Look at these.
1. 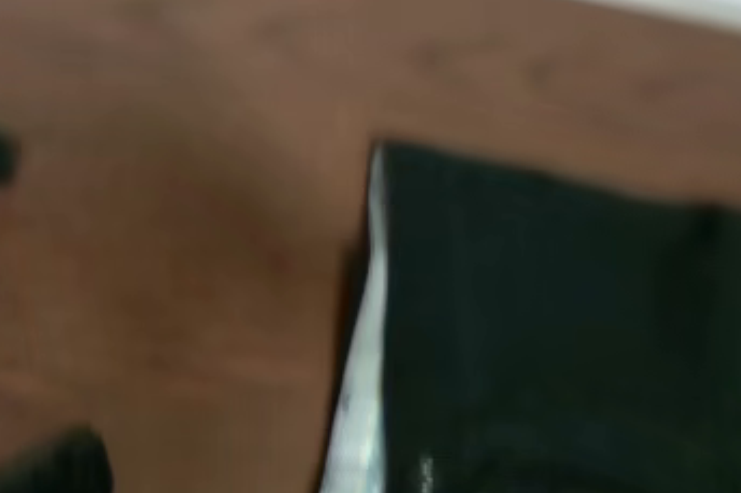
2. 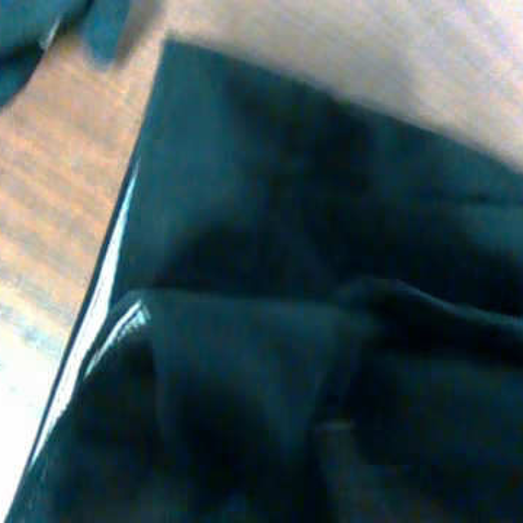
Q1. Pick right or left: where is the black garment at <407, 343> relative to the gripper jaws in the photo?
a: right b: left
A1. a: right

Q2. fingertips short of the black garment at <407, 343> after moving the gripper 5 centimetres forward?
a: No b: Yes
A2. b: Yes

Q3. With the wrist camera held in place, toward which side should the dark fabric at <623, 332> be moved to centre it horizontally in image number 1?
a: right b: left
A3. b: left

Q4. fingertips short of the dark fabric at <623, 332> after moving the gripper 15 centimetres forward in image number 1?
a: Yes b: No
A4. a: Yes

